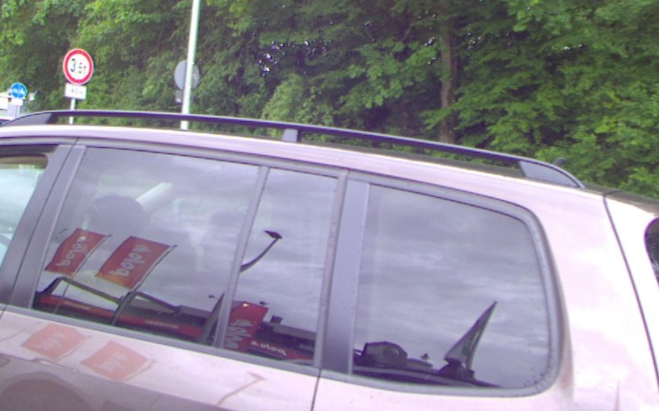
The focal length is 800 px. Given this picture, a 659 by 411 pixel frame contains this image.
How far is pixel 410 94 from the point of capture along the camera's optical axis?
743 inches

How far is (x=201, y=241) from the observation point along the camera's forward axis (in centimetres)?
254

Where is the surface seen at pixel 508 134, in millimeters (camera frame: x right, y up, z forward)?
(3817, 1484, 17336)

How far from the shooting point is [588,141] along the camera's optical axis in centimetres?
1538

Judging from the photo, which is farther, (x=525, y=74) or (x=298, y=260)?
(x=525, y=74)

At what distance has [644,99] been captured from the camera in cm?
1483

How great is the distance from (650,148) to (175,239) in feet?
45.9

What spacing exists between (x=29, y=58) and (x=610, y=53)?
27.8 metres

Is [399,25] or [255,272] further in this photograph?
[399,25]

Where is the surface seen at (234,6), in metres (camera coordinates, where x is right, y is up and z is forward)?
(-2.44, 4.86, 19.91)

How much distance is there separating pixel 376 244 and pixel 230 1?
19310mm

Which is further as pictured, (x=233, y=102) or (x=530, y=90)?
(x=233, y=102)

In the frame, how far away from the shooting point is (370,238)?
5.98 feet

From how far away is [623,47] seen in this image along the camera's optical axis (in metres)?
16.4

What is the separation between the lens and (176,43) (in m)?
24.1

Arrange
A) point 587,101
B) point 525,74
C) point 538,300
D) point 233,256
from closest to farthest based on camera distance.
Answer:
point 538,300, point 233,256, point 587,101, point 525,74

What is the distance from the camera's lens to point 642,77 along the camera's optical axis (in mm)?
15863

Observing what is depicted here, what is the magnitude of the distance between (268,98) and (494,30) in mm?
7803

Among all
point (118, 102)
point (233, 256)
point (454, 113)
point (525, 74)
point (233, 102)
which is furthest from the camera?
point (118, 102)

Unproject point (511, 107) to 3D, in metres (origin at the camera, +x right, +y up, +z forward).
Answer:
(3.85, 2.02, 17.18)

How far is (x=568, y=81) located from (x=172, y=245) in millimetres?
15755

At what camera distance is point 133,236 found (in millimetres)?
2428

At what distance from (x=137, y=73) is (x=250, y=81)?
6.92m
